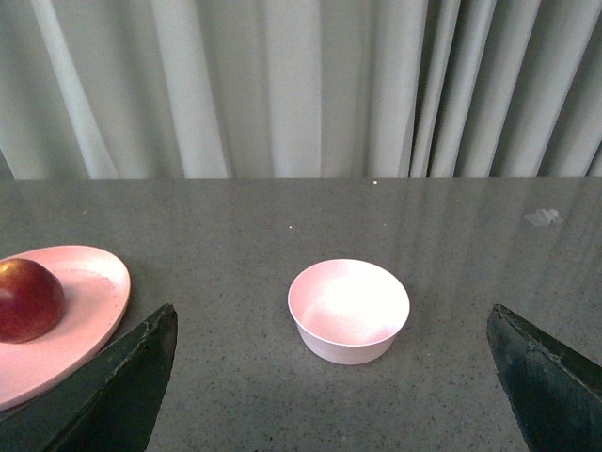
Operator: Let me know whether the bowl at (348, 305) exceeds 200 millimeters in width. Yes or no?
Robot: no
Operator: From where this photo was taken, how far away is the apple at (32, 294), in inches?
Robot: 14.6 inches
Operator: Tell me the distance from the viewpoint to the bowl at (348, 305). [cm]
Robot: 43.3 centimeters
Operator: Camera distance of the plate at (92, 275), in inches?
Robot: 18.7 inches
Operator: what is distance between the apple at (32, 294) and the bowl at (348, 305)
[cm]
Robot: 33.1 centimeters
